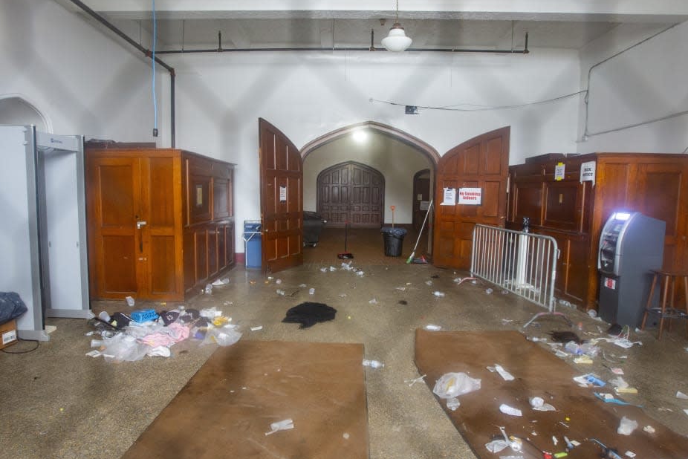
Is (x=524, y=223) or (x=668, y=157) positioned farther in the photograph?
(x=524, y=223)

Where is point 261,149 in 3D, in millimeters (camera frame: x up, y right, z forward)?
(1217, -1247, 5836)

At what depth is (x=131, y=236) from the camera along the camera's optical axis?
4.76 metres

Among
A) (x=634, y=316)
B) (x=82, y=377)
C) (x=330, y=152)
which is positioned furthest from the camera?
(x=330, y=152)

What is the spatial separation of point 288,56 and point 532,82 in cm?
460

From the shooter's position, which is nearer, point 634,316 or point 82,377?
point 82,377

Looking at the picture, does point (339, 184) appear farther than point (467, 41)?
Yes

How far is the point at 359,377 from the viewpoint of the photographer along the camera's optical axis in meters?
2.83

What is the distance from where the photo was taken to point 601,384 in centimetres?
272

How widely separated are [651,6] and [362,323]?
537cm

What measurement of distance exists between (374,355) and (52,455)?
85.8 inches

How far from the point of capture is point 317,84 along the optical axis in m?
7.16

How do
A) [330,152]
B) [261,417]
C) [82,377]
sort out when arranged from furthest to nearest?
[330,152]
[82,377]
[261,417]

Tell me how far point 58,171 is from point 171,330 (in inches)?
82.5

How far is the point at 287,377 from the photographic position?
111 inches

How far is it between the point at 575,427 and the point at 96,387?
3.17m

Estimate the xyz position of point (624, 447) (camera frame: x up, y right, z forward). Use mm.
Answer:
(-1203, 1548, 2006)

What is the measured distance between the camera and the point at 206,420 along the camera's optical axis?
7.51ft

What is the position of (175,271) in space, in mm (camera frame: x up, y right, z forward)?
(-529, -2092, 4761)

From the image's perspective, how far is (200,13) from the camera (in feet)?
16.7

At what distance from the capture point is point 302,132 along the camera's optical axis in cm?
727

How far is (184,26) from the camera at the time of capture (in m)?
6.52

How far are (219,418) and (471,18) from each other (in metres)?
5.75
